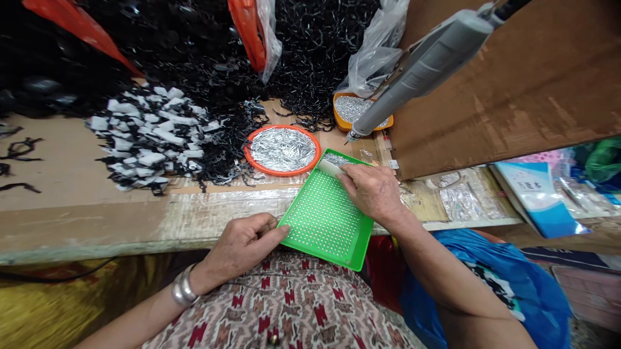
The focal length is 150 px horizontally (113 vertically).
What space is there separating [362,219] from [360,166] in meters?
0.139

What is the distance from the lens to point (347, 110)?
357 millimetres

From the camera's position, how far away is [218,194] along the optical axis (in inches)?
11.05

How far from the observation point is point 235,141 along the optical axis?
305 millimetres

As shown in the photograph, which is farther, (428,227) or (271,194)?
(428,227)

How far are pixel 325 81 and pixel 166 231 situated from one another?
0.535 metres

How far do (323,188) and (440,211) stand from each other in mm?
312

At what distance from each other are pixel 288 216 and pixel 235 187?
12.6 cm

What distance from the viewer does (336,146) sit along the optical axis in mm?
375

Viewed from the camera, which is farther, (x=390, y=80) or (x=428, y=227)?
(x=428, y=227)

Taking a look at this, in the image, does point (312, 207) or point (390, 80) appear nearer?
point (390, 80)

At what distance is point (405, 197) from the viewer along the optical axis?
36.4 cm

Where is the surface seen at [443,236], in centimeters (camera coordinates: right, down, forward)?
(34.2, 21.3, 38.1)

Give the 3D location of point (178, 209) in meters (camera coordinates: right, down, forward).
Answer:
(-0.223, 0.087, 0.263)

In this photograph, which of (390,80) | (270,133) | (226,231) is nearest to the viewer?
(390,80)

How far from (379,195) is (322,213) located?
0.385 ft

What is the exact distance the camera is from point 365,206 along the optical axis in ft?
0.707

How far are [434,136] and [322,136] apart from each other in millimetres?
224

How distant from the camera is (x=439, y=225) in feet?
1.139

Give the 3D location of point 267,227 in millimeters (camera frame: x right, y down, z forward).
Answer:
(-64, 116, 241)

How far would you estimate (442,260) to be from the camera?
208 millimetres

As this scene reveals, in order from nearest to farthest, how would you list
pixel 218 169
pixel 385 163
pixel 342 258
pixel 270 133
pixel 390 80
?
1. pixel 390 80
2. pixel 342 258
3. pixel 218 169
4. pixel 270 133
5. pixel 385 163

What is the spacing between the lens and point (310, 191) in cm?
29.5
